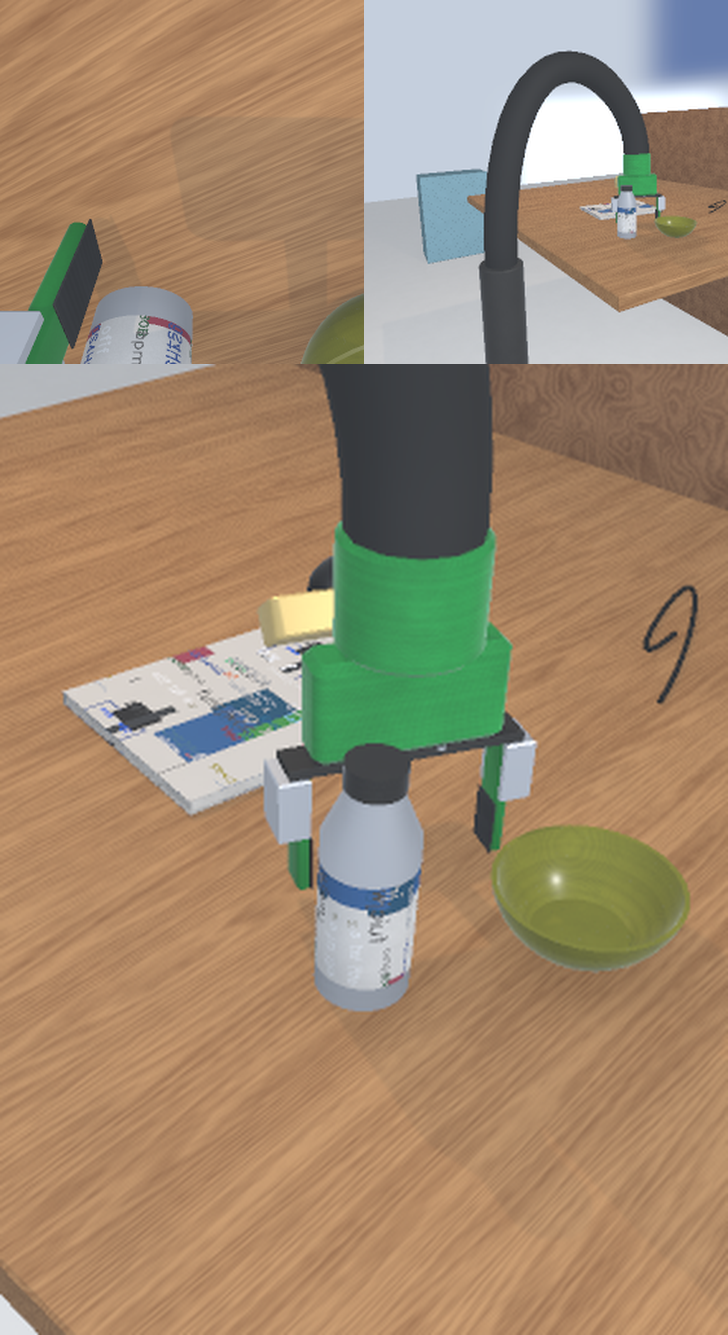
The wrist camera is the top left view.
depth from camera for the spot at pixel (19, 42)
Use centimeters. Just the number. 10.3
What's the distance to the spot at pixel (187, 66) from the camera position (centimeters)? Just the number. 10.4
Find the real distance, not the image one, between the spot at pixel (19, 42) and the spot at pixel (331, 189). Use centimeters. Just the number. 11.4
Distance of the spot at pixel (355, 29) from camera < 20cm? Yes.
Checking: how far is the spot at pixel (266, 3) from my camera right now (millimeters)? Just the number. 92
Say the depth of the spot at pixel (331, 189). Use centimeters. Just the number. 12.8
